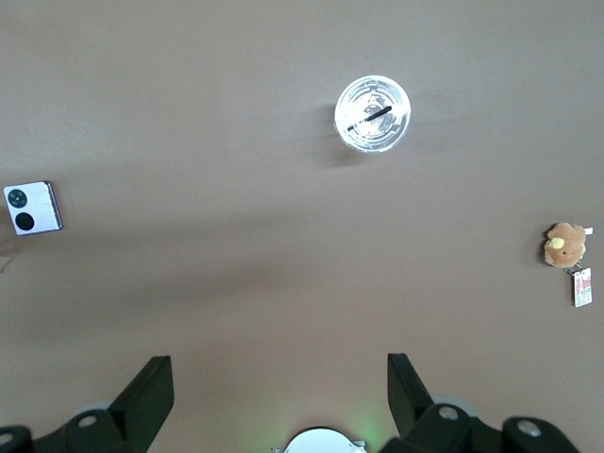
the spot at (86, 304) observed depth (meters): 0.668
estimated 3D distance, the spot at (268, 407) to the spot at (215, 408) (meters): 0.104
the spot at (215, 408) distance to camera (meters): 0.712
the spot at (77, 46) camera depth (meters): 0.580
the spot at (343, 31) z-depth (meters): 0.576
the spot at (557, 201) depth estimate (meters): 0.629
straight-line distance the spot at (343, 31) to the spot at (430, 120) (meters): 0.200
